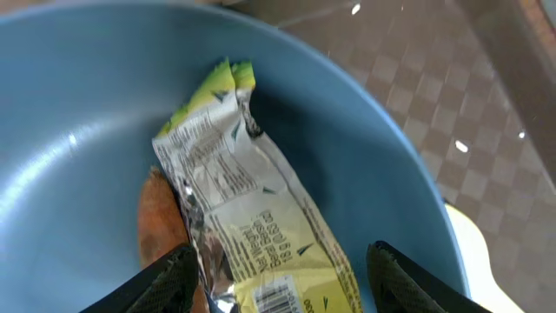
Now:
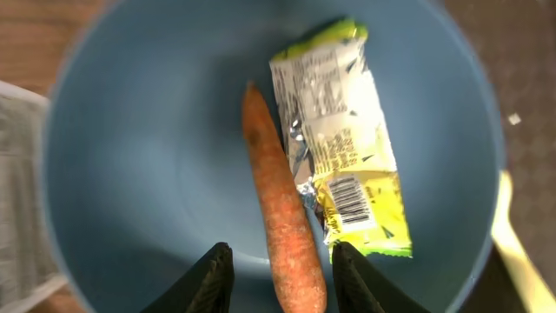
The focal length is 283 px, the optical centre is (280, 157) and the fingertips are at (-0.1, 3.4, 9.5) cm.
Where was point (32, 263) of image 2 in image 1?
out of view
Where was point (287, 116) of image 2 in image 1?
[184, 207]
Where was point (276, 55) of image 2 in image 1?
[162, 129]
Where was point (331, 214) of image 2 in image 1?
out of view
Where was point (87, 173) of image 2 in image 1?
out of view
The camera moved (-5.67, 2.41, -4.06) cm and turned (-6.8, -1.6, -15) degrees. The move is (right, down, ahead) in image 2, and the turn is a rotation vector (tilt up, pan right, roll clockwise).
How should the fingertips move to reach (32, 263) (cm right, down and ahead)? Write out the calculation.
Same point in image 1: out of view, so can't triangulate
Estimated depth ≈ 12.8 cm
Right of the camera ≈ -11.4 cm
Down from the camera ≈ 4.9 cm
From the fingertips = (right, down, depth) − fingertips = (-11.4, 4.9, 12.8) − (-0.1, 3.4, 9.5) = (-11.3, 1.5, 3.3) cm
Would closing now pinch that exact spot? no
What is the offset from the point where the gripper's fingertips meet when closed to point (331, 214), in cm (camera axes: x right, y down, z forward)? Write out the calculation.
Same point in image 1: out of view, so can't triangulate
Estimated depth ≈ 14.8 cm
Right of the camera = (x − centre x) × depth / focal length = (331 − 280) × 14.8 / 283 = 2.7 cm
Down from the camera = (y − centre y) × depth / focal length = (214 − 157) × 14.8 / 283 = 3.0 cm
From the fingertips = (right, down, depth) − fingertips = (2.7, 3.0, 14.8) − (-0.1, 3.4, 9.5) = (2.8, -0.4, 5.3) cm
Would closing now pinch that exact spot? no
